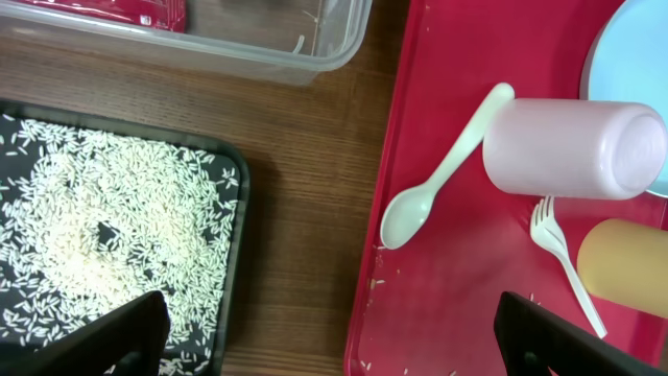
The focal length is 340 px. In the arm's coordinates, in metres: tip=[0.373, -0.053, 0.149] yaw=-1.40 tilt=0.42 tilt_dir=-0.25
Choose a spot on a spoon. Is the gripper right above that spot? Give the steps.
Spoon: at (409, 208)
Spot straight below the gripper: (295, 219)
Gap right in the picture ≈ 0.087 m
Gap up in the picture ≈ 0.007 m
Picture right, in the arm's axes = (cos(yaw), sin(yaw)) = (cos(-1.40), sin(-1.40)) = (0.170, -0.985)
Picture up, in the arm's axes = (-sin(yaw), cos(yaw)) = (0.985, 0.170)
Move = gap right × picture right + gap up × picture up = 0.087 × (0.170, -0.985) + 0.007 × (0.985, 0.170) = (0.022, -0.085) m
Target = tip + move = (0.373, -0.053) + (0.022, -0.085) = (0.395, -0.138) m
Length of the move = √(0.022² + (-0.085)²) = 0.088 m
Lined up (within 0.02 m)? 0.088 ≥ 0.02, so no
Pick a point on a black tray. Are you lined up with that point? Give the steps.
Black tray: at (19, 110)
Spot straight below the gripper: (295, 219)
Gap right in the picture ≈ -0.173 m
Gap up in the picture ≈ 0.073 m
Picture right, in the arm's axes = (cos(yaw), sin(yaw)) = (cos(-1.40), sin(-1.40)) = (0.170, -0.985)
Picture up, in the arm's axes = (-sin(yaw), cos(yaw)) = (0.985, 0.170)
Move = gap right × picture right + gap up × picture up = -0.173 × (0.170, -0.985) + 0.073 × (0.985, 0.170) = (0.042, 0.183) m
Target = tip + move = (0.373, -0.053) + (0.042, 0.183) = (0.415, 0.130) m
Length of the move = √(0.042² + 0.183²) = 0.188 m
Lined up (within 0.02 m)? 0.188 ≥ 0.02, so no
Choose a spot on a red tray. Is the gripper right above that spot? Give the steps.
Red tray: at (478, 42)
Spot straight below the gripper: (295, 219)
Gap right in the picture ≈ 0.143 m
Gap up in the picture ≈ 0.138 m
Picture right, in the arm's axes = (cos(yaw), sin(yaw)) = (cos(-1.40), sin(-1.40)) = (0.170, -0.985)
Picture up, in the arm's axes = (-sin(yaw), cos(yaw)) = (0.985, 0.170)
Move = gap right × picture right + gap up × picture up = 0.143 × (0.170, -0.985) + 0.138 × (0.985, 0.170) = (0.160, -0.117) m
Target = tip + move = (0.373, -0.053) + (0.160, -0.117) = (0.533, -0.170) m
Length of the move = √(0.160² + (-0.117)²) = 0.198 m
Lined up (within 0.02 m)? 0.198 ≥ 0.02, so no
